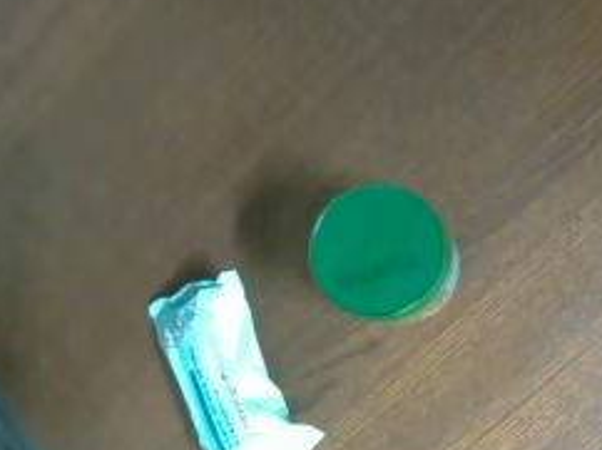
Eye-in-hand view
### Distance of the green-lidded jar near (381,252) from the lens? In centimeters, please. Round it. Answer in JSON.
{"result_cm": 39}

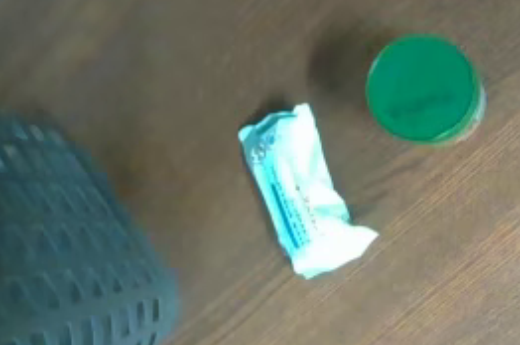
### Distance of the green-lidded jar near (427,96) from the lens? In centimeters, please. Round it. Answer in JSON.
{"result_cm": 39}

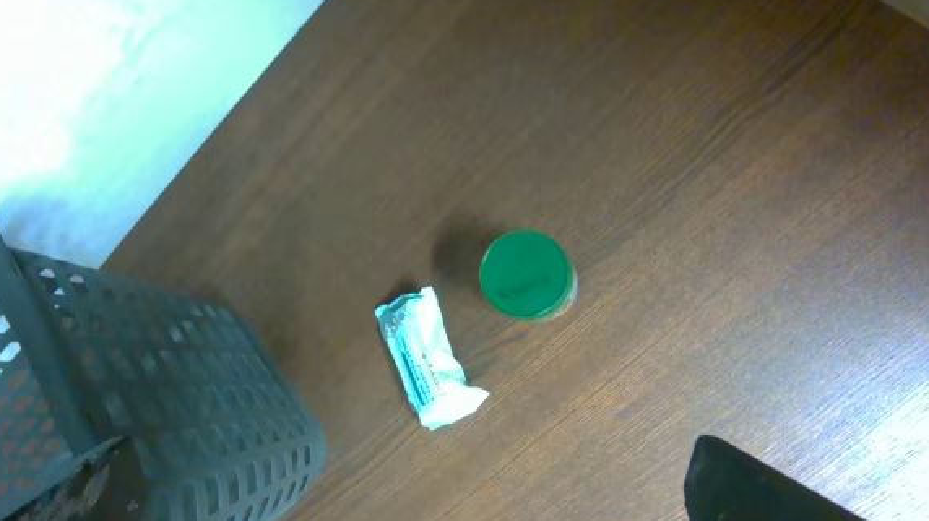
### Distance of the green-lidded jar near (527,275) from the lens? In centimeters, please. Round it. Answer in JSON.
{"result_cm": 39}

